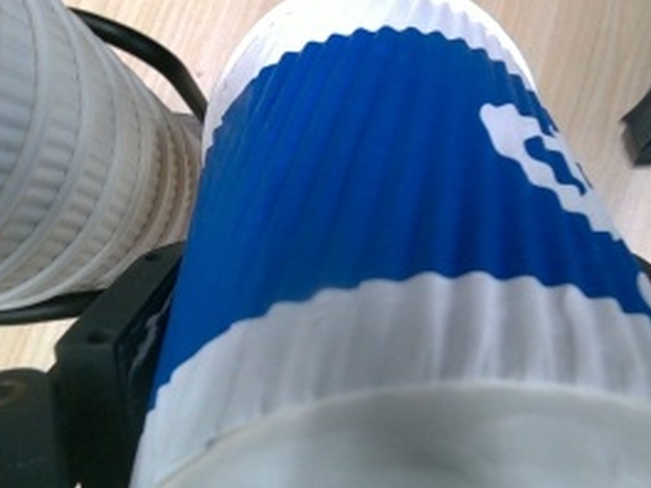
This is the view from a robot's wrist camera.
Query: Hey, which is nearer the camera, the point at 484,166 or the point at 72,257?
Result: The point at 484,166.
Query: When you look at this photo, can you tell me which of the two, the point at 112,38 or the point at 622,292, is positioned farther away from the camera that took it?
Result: The point at 112,38.
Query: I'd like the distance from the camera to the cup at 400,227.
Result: 6.1 cm.
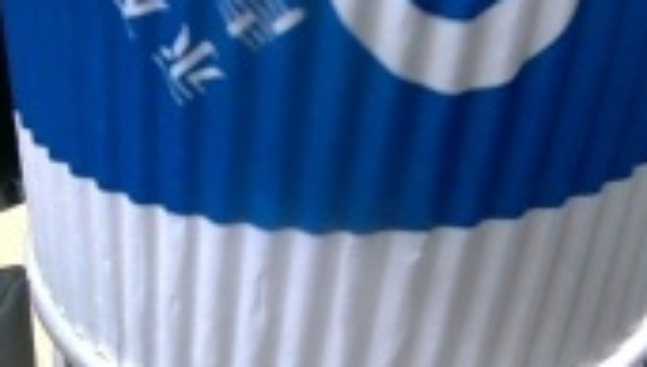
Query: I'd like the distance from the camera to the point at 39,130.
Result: 6.2 cm.
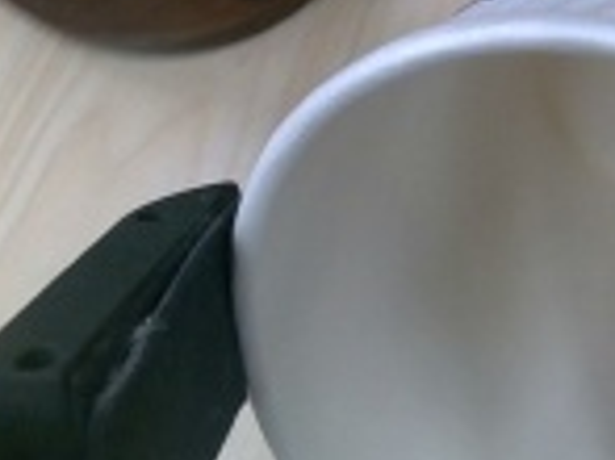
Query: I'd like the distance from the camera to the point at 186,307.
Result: 8.4 cm.
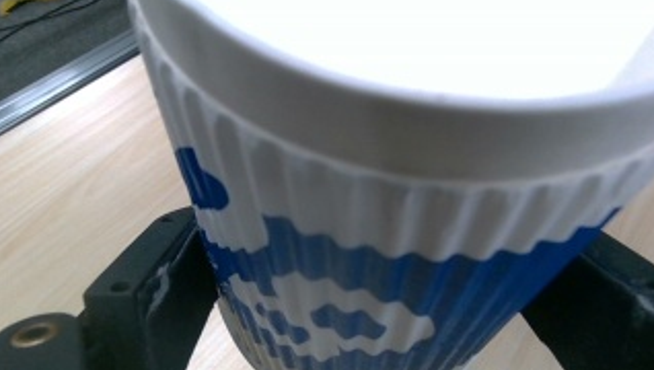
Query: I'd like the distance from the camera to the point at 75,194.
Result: 40.1 cm.
